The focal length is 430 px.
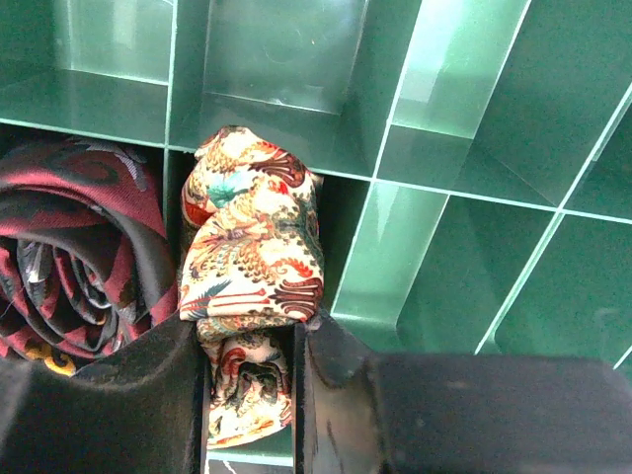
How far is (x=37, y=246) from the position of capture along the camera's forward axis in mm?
130

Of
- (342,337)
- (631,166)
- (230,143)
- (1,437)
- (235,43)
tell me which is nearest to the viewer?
(1,437)

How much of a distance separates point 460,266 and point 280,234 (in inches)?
4.42

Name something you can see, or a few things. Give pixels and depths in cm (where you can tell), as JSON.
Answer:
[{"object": "rolled cream-and-red tie", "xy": [253, 236]}, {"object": "coiled dark red tie", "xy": [55, 267]}, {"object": "green tray", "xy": [499, 257], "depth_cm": 16.3}]

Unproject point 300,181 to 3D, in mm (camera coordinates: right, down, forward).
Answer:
(-4, -15, 112)

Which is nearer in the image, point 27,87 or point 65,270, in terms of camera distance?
point 27,87

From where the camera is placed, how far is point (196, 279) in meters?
0.10

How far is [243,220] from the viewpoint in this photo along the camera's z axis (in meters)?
0.10

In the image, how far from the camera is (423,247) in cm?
22.0

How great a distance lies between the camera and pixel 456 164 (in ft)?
0.51

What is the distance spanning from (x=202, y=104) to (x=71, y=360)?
114 mm

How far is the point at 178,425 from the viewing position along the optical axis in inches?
2.81

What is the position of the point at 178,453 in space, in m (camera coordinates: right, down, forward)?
(-0.024, 0.038, 0.071)

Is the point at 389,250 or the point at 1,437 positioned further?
the point at 389,250

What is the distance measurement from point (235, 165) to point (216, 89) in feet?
0.24

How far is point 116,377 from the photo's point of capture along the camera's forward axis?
0.213ft

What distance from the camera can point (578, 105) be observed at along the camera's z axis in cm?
13.6

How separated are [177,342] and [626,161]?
19.4 cm
